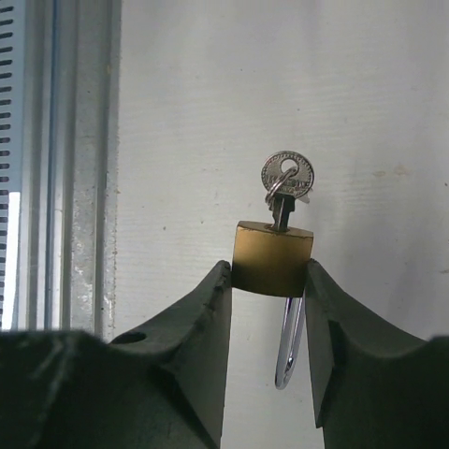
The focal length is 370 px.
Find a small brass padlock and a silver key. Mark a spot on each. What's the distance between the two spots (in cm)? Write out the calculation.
Small brass padlock: pixel (270, 254), depth ≈ 13.8 cm
Silver key: pixel (297, 184), depth ≈ 13.7 cm
Offset across the image ≈ 2.8 cm
Depth offset = 13.8 − 13.7 = 0.1 cm
Total distance = √(offset across the image² + depth offset²) = √(2.8² + 0.1²) = 2.8 cm
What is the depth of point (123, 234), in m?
0.269
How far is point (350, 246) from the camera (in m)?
0.233
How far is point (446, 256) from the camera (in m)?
0.220
